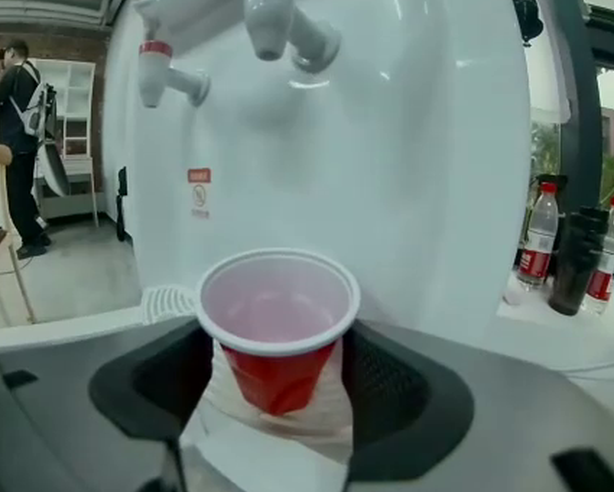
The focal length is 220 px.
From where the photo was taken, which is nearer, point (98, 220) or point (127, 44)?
point (127, 44)

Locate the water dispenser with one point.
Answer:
[399,83]

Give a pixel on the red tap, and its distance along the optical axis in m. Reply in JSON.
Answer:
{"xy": [159, 67], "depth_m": 0.098}

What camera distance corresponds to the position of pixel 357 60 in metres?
0.084

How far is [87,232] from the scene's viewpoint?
1494mm

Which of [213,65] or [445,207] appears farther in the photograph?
[213,65]

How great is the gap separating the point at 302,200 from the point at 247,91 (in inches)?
3.35

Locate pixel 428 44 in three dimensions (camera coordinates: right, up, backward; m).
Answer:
(0.054, 0.082, -0.063)

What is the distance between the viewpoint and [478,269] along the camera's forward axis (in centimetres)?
8.0

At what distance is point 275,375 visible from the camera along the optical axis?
77 mm

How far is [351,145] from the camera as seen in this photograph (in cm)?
10.0

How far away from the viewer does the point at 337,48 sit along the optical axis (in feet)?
0.284

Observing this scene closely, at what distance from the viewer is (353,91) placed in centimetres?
9.1

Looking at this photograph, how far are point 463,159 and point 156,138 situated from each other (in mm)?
241

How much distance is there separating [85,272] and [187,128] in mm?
1482

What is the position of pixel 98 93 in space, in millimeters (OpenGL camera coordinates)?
(-2542, 1809, -1555)

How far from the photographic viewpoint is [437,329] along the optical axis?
0.096 m

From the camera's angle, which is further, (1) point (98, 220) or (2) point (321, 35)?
(1) point (98, 220)

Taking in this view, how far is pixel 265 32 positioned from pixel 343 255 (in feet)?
0.362

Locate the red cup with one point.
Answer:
(279, 334)
